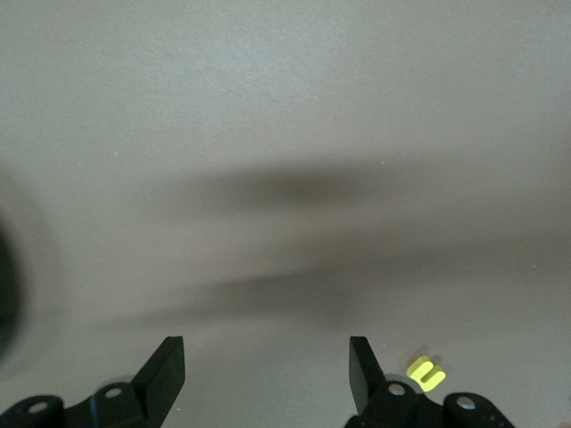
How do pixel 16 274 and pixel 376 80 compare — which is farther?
pixel 16 274

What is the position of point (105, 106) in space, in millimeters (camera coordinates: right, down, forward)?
(-112, -68, 210)

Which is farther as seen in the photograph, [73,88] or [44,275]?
[44,275]

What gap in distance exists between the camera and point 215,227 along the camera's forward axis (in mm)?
233

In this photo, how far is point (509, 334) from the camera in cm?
26.3

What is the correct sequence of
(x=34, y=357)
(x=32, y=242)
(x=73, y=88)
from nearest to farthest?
(x=73, y=88) < (x=32, y=242) < (x=34, y=357)

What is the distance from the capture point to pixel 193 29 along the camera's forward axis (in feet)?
0.660

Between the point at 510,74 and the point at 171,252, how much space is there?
0.247 m

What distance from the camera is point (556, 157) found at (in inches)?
9.00

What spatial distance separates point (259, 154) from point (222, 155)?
23mm

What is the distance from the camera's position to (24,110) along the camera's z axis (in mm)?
209

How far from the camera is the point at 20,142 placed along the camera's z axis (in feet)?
0.703

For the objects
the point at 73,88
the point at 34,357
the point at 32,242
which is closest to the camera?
the point at 73,88

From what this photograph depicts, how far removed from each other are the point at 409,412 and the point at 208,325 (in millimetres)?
180

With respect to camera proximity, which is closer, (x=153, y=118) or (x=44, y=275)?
(x=153, y=118)

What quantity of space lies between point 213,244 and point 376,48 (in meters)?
0.161

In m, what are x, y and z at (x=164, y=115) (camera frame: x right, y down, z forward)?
(-0.076, -0.063, 0.213)

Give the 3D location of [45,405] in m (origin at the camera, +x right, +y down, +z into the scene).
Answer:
(-0.071, 0.055, 0.100)

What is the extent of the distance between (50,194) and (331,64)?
198mm

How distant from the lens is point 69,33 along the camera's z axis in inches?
7.85

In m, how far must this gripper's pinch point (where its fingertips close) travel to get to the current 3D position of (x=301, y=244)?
0.088

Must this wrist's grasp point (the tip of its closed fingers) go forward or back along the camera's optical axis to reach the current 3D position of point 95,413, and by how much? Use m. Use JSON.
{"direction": "back", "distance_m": 0.065}

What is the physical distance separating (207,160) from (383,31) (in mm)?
132

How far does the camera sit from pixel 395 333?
259mm

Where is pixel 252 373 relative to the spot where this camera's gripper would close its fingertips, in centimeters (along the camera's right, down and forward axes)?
(-1.7, 5.6, 9.9)

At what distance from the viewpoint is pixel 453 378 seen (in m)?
0.272

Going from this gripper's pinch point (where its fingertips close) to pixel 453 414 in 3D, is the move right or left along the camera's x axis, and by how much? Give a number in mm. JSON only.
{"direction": "right", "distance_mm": 57}
